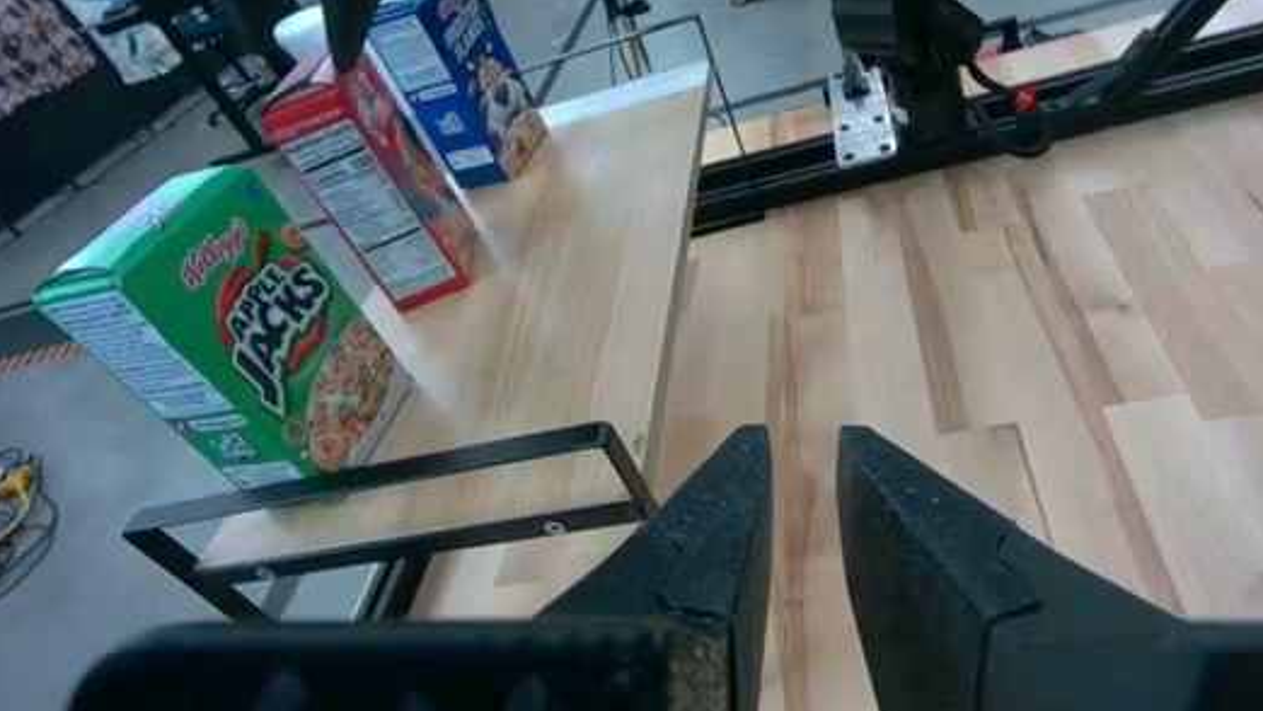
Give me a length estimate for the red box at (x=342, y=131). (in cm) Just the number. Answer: 13.0
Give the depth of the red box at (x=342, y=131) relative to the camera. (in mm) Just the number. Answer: 364
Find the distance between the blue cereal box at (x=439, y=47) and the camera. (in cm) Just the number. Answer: 46.3
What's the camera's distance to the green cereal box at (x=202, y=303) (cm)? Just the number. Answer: 27.3
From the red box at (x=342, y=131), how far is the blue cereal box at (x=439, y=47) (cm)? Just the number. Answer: 12.4
